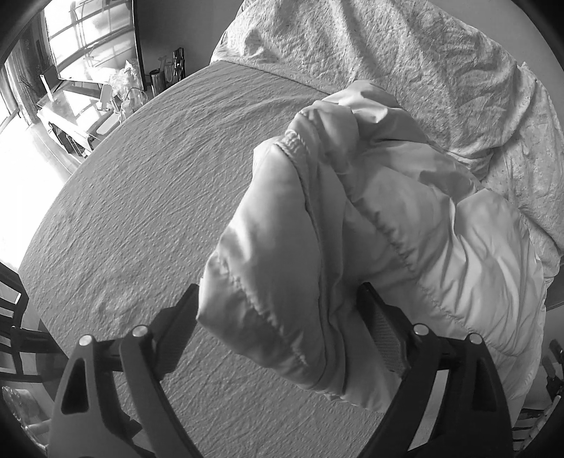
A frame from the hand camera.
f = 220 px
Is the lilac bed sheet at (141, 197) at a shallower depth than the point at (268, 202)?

nope

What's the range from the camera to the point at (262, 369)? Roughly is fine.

around 14 cm

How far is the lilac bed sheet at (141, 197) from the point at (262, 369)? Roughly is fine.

around 18 cm

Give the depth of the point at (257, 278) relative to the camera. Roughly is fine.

around 8 cm

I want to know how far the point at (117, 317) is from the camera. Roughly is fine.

around 13 cm

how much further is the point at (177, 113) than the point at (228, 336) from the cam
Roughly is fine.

around 14 cm

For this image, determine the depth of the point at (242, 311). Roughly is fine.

around 8 cm

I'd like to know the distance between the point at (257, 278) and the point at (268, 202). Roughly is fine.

around 3 cm

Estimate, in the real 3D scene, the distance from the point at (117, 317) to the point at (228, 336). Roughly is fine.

around 13 cm

